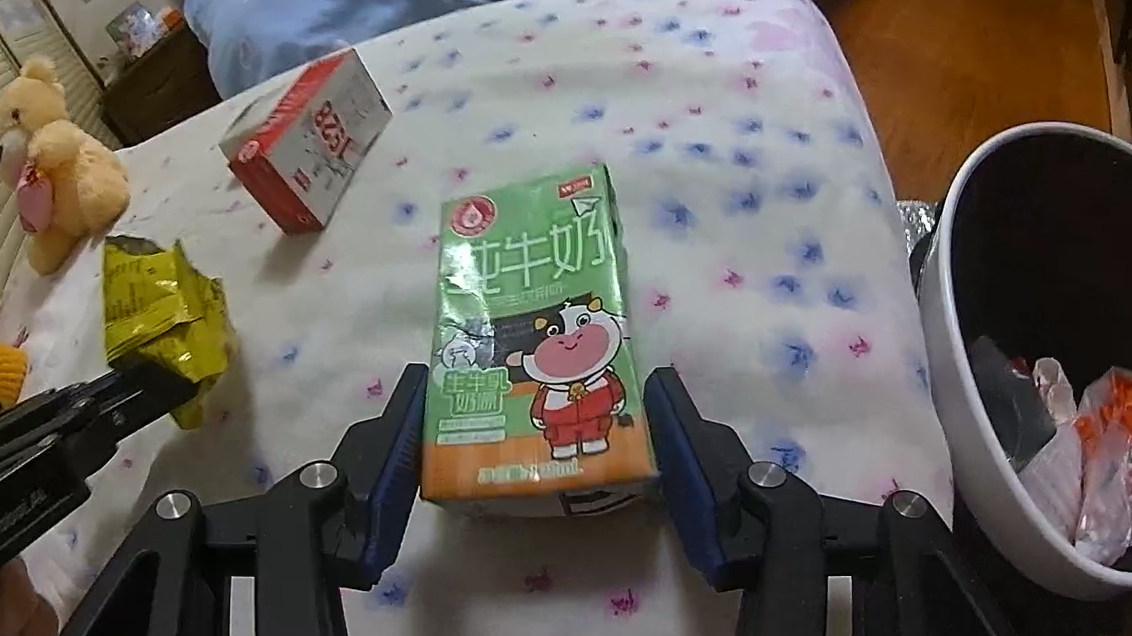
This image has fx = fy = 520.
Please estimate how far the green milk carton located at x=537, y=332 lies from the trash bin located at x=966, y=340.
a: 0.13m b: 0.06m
a
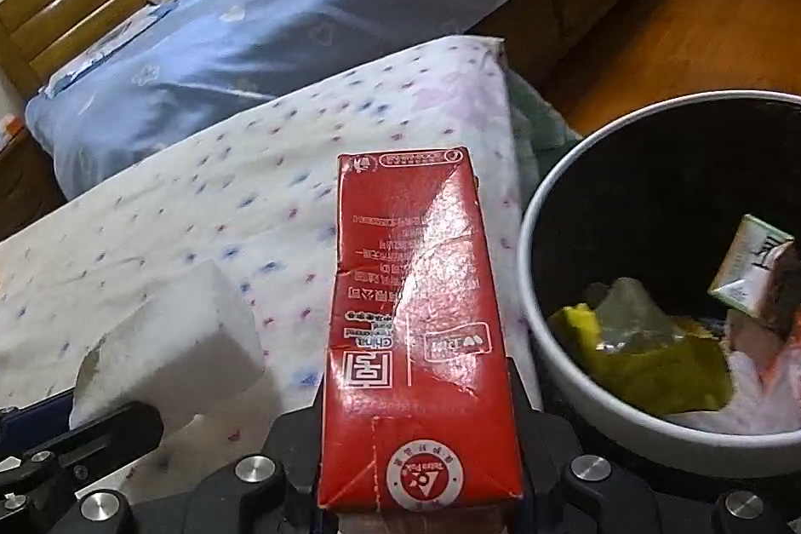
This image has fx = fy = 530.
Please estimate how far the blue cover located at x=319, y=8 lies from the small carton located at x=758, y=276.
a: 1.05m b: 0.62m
b
